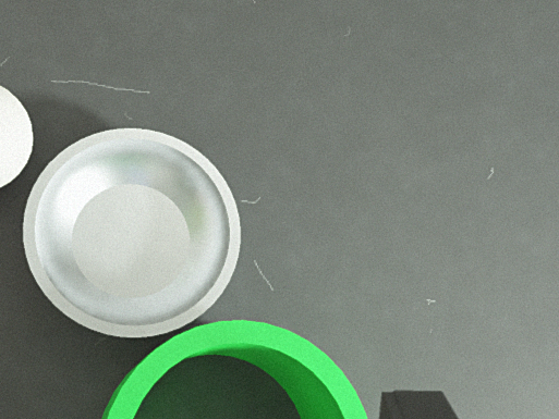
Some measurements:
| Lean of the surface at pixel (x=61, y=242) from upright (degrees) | 53 |
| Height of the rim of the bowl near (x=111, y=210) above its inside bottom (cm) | 1.8 |
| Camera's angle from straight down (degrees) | 23 |
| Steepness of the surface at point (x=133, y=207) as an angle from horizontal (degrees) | 0 |
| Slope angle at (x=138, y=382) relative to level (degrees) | 0 |
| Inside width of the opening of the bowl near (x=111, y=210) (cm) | 7.4 |
